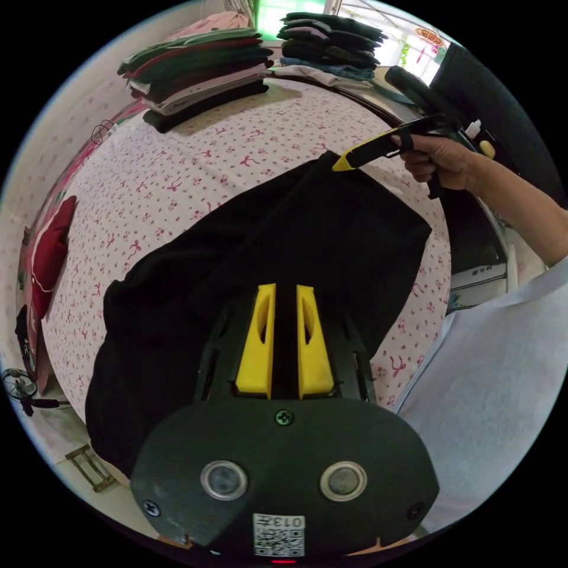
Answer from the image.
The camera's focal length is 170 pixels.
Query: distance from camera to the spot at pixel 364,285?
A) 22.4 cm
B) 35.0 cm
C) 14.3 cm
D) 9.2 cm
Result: A
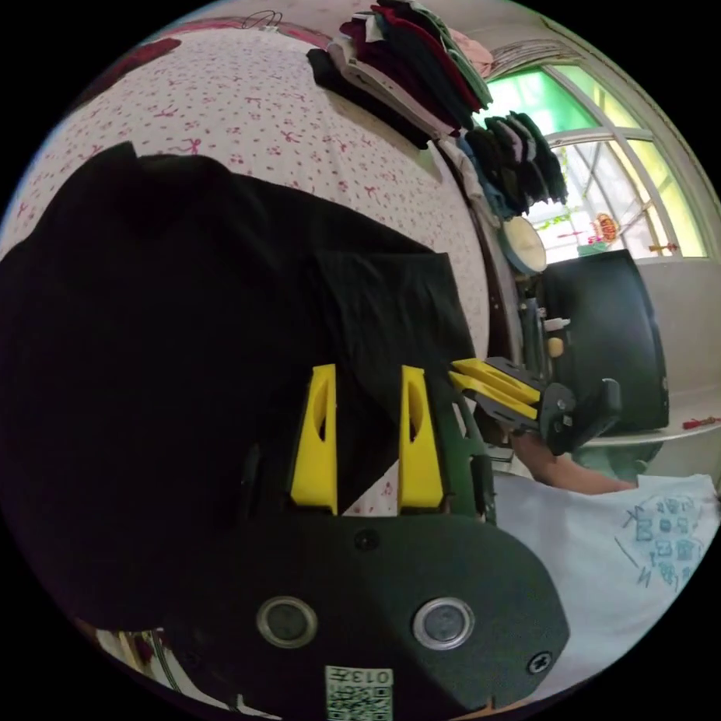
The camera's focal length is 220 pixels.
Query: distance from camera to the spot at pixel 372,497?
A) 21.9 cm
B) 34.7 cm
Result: A
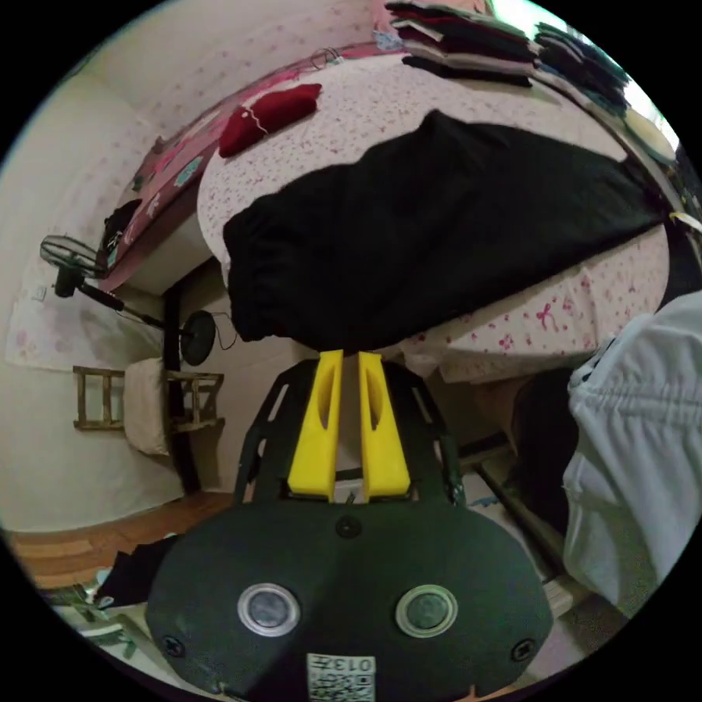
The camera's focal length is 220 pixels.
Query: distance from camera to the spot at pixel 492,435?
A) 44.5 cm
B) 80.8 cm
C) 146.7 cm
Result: B
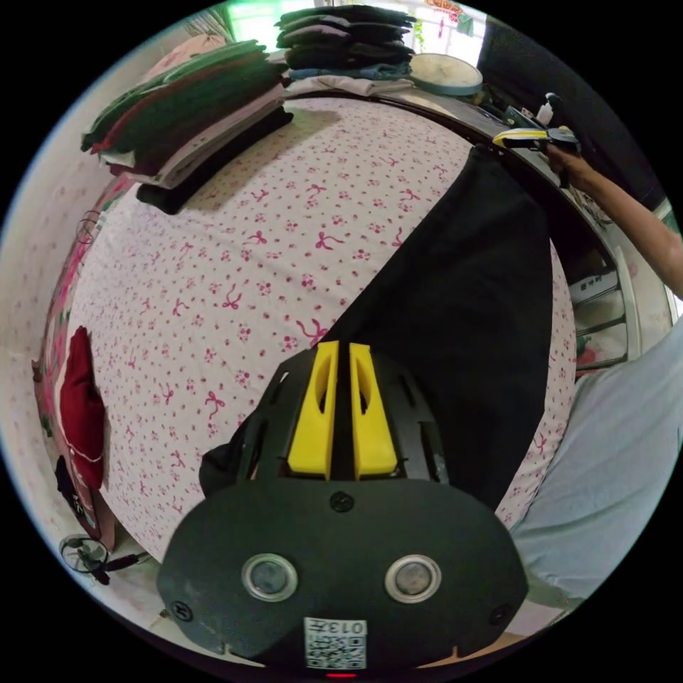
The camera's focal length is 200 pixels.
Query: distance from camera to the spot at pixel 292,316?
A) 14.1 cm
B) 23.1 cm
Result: B
